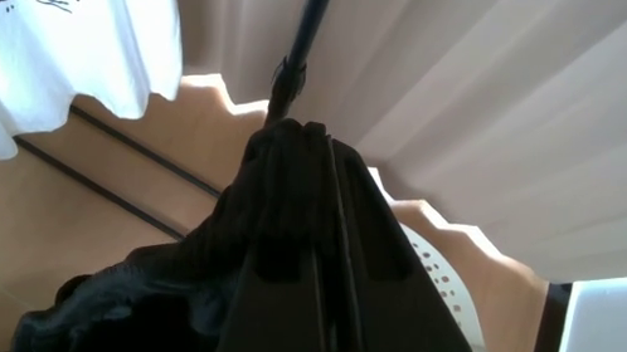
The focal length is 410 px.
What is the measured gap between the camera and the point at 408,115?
996mm

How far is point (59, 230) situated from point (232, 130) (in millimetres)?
560

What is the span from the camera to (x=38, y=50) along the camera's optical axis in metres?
0.666

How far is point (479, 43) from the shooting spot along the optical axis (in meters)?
0.750

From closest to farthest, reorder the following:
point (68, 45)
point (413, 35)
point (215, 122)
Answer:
1. point (68, 45)
2. point (413, 35)
3. point (215, 122)

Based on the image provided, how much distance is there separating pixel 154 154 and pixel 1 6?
643 mm

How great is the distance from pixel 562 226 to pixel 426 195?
35.4 centimetres

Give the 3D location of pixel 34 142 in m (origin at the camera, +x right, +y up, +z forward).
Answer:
(-0.784, 0.094, 1.096)

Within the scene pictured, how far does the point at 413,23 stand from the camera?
0.795 meters

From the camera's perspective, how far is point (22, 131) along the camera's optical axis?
0.750 meters

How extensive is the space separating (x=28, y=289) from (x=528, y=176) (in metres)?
1.253

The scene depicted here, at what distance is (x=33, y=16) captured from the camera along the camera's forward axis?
61.2 cm

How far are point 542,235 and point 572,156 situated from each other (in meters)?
0.368

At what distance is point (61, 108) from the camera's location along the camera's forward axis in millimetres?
797

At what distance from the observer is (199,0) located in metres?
0.951

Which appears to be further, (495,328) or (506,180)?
(495,328)

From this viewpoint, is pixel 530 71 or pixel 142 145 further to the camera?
pixel 142 145

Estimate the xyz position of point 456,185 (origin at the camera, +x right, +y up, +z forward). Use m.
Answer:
(0.389, -0.026, 1.151)

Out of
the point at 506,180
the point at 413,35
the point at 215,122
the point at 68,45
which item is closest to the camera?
the point at 68,45

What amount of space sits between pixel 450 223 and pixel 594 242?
1.279 ft

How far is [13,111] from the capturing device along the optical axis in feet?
2.294

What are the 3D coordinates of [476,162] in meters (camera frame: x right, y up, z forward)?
(0.398, 0.032, 1.031)

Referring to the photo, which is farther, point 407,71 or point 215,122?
point 215,122
